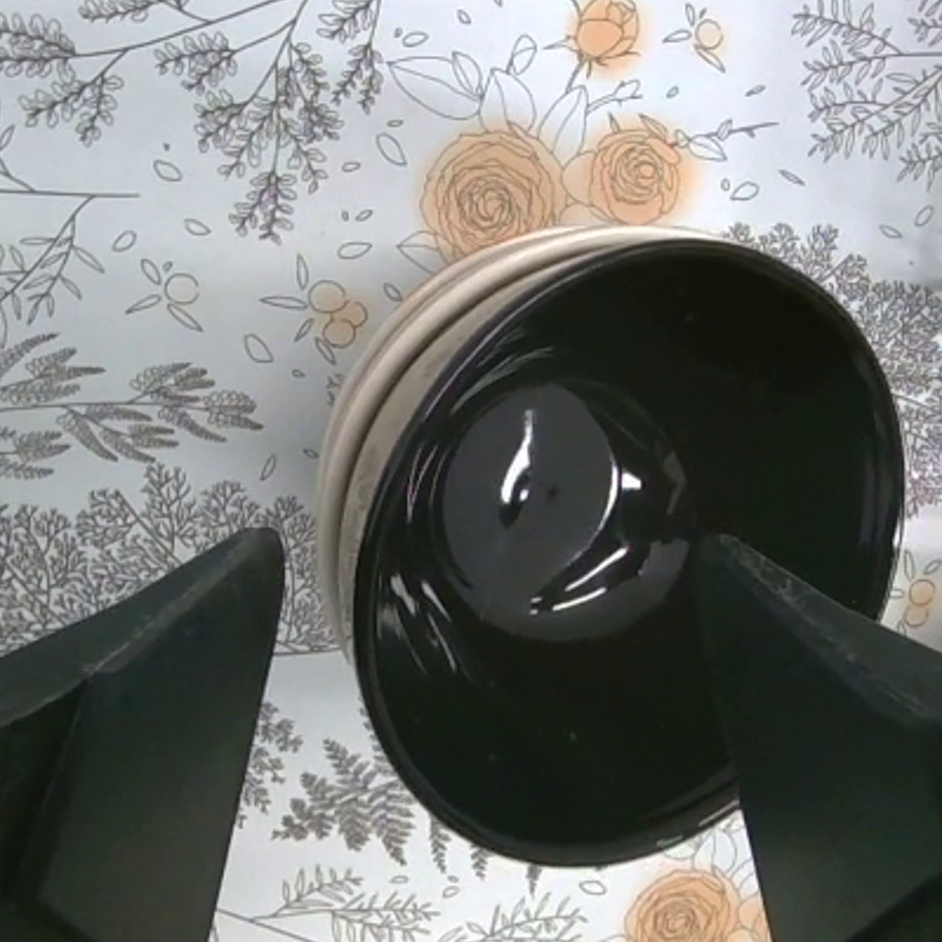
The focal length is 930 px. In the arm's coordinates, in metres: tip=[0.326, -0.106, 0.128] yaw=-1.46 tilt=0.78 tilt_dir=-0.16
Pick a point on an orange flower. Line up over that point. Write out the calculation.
Orange flower: at (495, 191)
Going straight down, the gripper lands at: (417, 483)
Gap right in the picture ≈ 0.028 m
Gap up in the picture ≈ 0.071 m
Picture right, in the arm's axes = (cos(yaw), sin(yaw)) = (cos(-1.46), sin(-1.46)) = (0.111, -0.994)
Picture up, in the arm's axes = (-sin(yaw), cos(yaw)) = (0.994, 0.111)
Move = gap right × picture right + gap up × picture up = 0.028 × (0.111, -0.994) + 0.071 × (0.994, 0.111) = (0.074, -0.020) m
Goal = tip + move = (0.326, -0.106) + (0.074, -0.020) = (0.400, -0.126) m
Length of the move = √(0.074² + (-0.020)²) = 0.077 m
Lined up already (within 0.02 m)? 0.077 ≥ 0.02, so no
